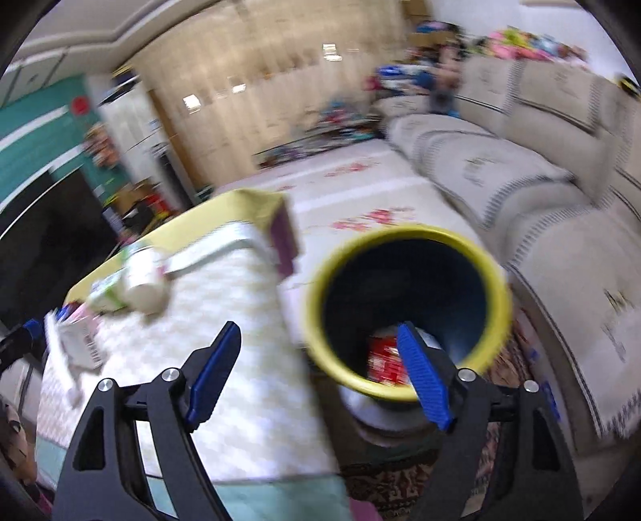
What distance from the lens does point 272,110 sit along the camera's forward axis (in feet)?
7.636

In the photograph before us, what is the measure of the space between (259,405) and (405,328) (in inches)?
5.05

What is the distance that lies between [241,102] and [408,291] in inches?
108.34

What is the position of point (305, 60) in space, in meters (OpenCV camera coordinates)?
(-0.138, -2.098, 1.932)

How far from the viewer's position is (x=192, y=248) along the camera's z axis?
1.173 ft

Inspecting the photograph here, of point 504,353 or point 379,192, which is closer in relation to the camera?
point 504,353

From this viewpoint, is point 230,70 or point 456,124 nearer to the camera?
point 456,124

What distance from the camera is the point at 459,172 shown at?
2.833 ft

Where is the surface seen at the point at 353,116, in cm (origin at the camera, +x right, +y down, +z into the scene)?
(36.2, -149.7, 220.8)

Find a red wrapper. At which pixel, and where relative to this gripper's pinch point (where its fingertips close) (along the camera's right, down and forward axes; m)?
(382, 360), offset (0.113, 0.139, 0.276)

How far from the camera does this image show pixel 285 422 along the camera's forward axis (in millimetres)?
164

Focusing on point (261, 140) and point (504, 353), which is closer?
point (504, 353)

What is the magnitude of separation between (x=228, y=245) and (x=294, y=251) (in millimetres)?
338

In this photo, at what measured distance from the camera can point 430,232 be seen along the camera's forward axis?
0.988ft

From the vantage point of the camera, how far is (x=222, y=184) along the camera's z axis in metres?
2.711

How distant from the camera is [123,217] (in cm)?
164.8

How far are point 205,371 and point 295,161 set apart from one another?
2402 millimetres

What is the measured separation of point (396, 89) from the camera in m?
1.618
